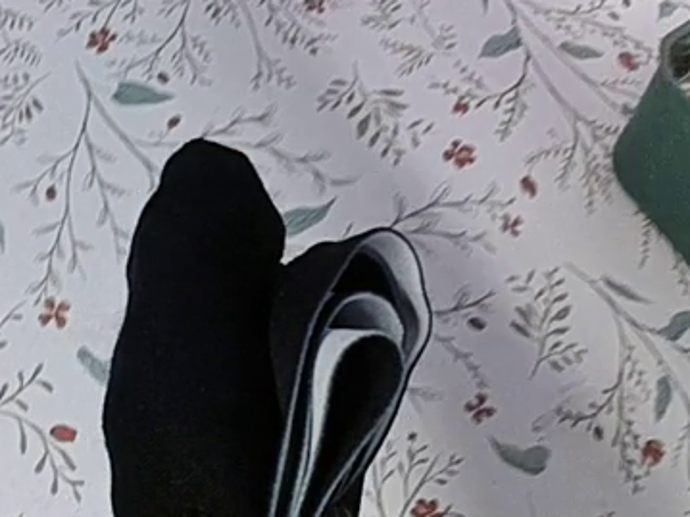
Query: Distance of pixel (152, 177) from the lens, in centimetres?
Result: 30.1
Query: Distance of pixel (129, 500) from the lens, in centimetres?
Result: 8.9
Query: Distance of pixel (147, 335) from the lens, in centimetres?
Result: 9.9
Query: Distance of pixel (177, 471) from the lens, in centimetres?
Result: 8.6
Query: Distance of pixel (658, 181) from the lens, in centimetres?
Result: 30.0
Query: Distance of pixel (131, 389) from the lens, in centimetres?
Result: 9.5
